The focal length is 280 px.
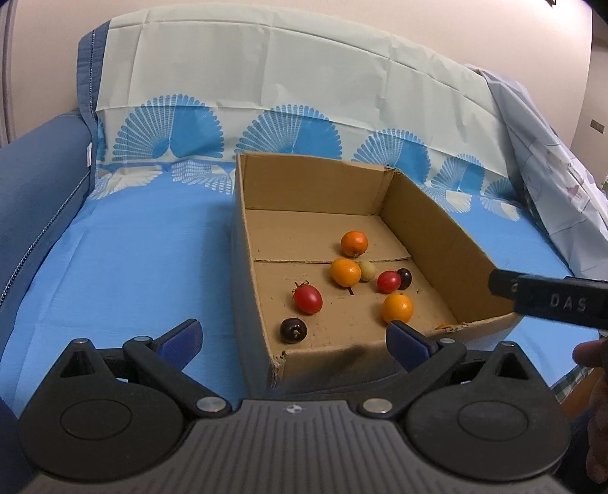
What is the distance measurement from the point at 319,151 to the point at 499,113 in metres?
0.739

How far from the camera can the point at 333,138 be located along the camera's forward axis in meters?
0.678

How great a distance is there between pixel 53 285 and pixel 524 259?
3.279ft

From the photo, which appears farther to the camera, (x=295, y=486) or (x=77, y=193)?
(x=77, y=193)

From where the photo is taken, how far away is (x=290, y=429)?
5.2cm

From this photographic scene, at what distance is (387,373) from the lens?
0.185 meters

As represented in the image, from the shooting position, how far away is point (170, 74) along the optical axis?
1.645 ft

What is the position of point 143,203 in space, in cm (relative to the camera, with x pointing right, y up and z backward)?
(-29.4, 9.9, -48.4)

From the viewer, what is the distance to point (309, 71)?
1.909 ft

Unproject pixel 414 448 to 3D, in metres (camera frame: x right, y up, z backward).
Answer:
(0.024, -0.040, -0.044)

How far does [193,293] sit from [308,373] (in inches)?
9.23

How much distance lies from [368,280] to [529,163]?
37.29 inches

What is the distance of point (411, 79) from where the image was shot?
63.8 cm

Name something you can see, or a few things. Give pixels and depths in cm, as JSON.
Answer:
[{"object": "blue patterned sheet", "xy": [133, 266], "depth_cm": 36.4}, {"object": "open cardboard box", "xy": [315, 182], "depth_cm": 46.9}]

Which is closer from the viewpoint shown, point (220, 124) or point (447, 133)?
point (220, 124)

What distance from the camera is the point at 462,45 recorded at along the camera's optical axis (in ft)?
2.296

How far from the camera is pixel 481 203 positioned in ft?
2.567

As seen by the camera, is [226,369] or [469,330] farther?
[226,369]
